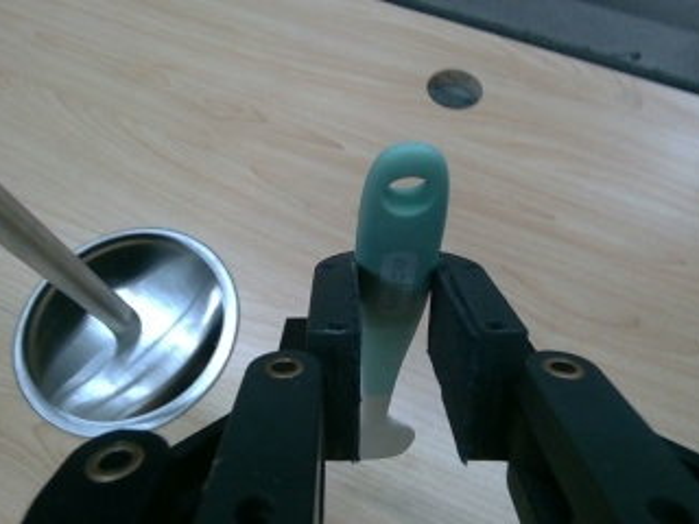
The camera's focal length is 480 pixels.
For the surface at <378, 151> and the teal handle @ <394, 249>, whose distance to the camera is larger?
surface at <378, 151>
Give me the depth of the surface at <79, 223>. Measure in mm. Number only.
357
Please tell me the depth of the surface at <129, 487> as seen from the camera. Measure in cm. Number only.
5.2
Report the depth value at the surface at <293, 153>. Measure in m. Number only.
0.388
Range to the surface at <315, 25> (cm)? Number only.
45.9
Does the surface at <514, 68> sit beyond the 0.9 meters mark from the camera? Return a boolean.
False
